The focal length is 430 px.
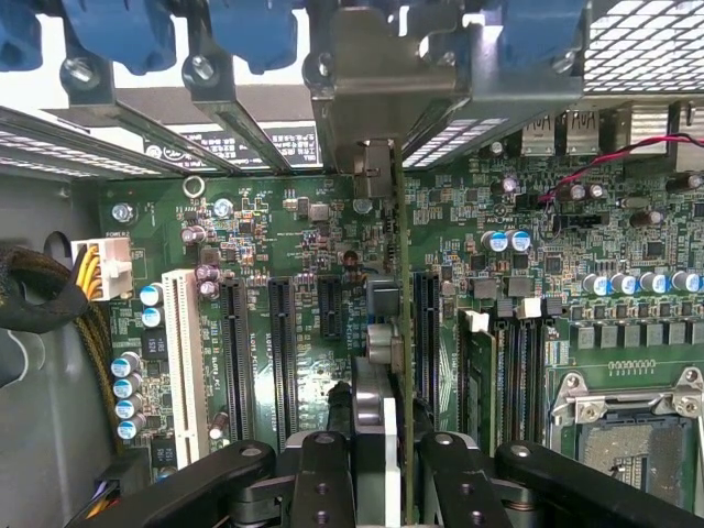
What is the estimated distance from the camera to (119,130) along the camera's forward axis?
0.098 metres

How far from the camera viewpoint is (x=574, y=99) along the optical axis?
2.99 inches

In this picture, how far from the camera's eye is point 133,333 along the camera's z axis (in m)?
0.184

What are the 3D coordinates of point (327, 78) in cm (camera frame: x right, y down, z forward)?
(-0.4, -3.3, 7.4)

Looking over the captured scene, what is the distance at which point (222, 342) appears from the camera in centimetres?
18.5

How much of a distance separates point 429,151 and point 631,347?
0.449ft

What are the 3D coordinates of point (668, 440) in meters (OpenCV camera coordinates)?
(0.146, 0.079, 0.197)

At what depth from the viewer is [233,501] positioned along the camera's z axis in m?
0.089

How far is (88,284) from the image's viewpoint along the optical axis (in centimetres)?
15.2

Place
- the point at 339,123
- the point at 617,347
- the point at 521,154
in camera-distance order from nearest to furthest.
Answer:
the point at 339,123 < the point at 521,154 < the point at 617,347

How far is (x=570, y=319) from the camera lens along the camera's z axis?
191 millimetres

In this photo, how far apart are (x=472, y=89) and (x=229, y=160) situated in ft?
0.330

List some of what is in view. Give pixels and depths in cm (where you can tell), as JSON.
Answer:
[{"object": "motherboard", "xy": [309, 235], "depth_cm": 18.3}, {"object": "gpu", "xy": [387, 424]}]

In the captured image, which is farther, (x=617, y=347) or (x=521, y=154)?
(x=617, y=347)

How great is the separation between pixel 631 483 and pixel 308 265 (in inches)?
7.10

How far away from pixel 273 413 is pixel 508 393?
0.104 meters

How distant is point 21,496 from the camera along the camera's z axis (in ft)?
0.464

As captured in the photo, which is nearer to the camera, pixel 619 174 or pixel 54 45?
pixel 54 45
